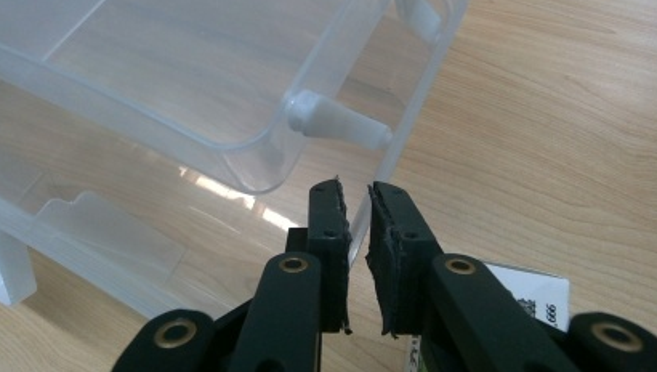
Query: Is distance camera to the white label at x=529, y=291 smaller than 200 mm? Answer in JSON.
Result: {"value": true}
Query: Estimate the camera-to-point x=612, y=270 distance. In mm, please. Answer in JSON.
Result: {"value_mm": 197}
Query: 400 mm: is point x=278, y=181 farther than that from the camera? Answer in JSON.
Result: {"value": false}
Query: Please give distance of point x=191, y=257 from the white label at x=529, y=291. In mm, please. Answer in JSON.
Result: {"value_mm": 177}
